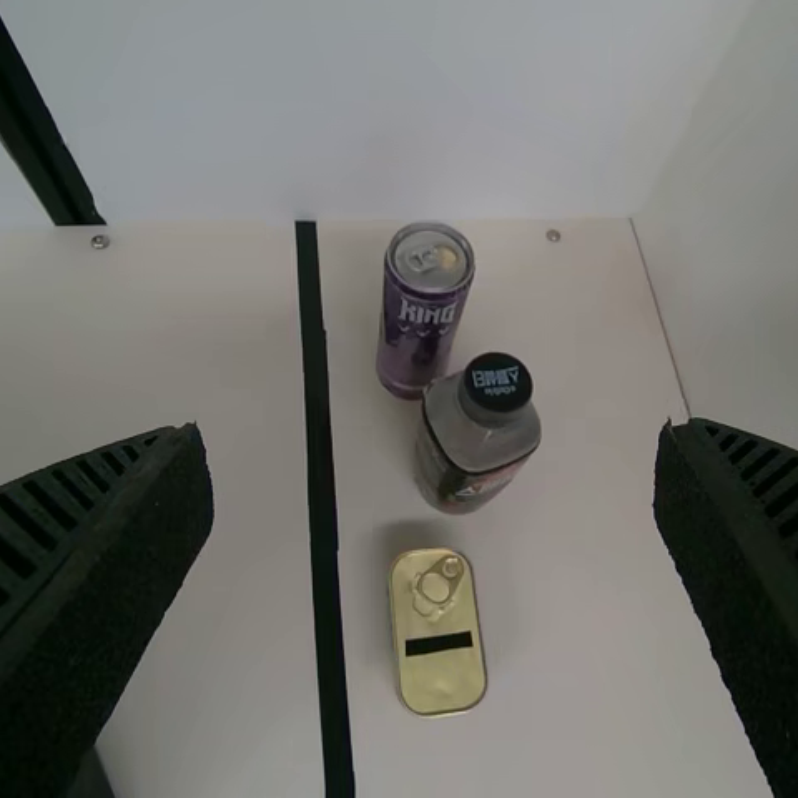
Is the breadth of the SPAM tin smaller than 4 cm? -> no
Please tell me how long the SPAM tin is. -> approx. 10.0 cm
